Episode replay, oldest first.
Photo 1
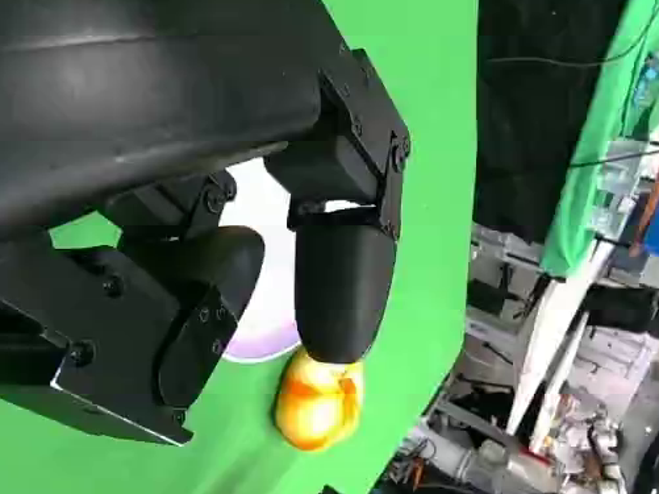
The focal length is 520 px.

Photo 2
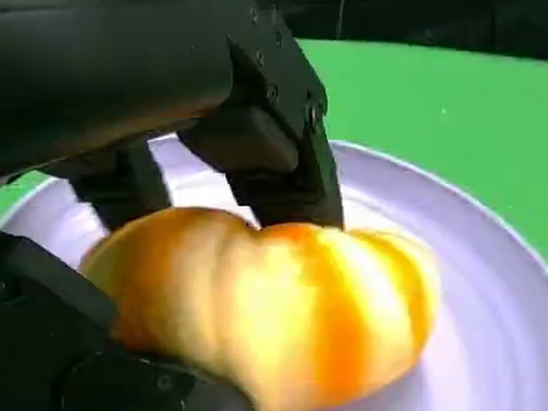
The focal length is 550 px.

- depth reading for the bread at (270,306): 125 mm
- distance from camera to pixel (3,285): 80 mm
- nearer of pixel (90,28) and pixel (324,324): pixel (90,28)
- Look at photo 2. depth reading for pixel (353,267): 136 mm
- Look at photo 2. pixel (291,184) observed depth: 142 mm
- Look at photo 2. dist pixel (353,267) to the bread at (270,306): 25 mm
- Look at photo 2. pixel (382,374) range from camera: 139 mm
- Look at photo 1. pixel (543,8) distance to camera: 773 mm
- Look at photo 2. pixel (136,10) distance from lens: 75 mm
